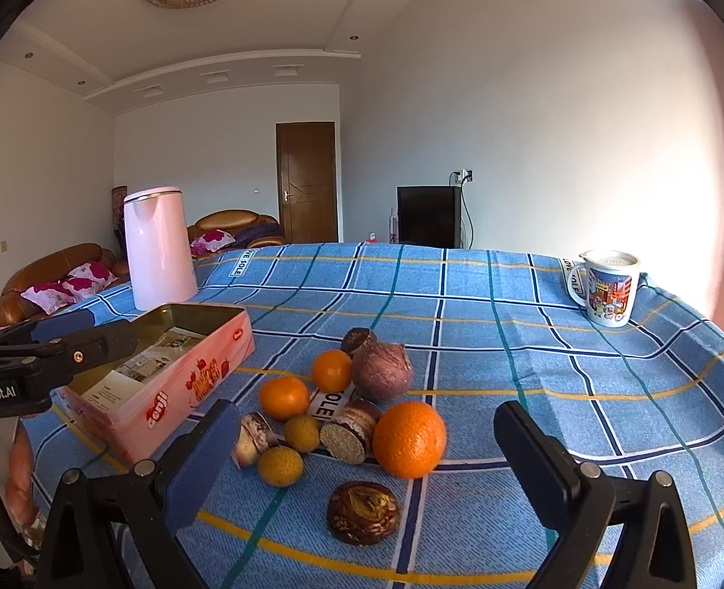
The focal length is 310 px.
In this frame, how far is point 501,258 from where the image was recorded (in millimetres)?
490

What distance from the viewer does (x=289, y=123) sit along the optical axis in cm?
395.7

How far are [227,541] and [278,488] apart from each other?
49 millimetres

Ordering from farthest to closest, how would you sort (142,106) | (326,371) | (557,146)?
(142,106)
(557,146)
(326,371)

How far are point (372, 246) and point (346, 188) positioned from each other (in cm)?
398.7

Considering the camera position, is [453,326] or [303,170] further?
[303,170]

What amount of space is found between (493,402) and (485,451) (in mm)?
56

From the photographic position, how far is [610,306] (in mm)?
327

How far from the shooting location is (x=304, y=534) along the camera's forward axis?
0.401ft

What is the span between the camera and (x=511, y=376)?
0.819 ft

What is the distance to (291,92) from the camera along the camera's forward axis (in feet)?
12.449

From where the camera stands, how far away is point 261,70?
3.129 meters

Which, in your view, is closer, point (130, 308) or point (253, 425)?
point (253, 425)

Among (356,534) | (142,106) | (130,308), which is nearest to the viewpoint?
(356,534)

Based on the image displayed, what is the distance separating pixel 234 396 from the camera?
0.239 meters

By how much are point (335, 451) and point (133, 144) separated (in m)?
5.054

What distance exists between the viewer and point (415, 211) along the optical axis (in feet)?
6.807

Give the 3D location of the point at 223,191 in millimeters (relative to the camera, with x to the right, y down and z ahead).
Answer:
(-1984, -1499, 3907)

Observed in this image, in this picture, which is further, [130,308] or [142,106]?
[142,106]

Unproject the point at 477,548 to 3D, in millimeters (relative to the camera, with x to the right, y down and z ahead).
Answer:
(59, 127, 107)

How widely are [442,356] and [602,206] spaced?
114.8 centimetres

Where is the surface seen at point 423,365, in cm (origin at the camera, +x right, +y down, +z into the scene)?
(5.9, 6.7, 28.5)

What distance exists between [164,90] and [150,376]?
4.649m
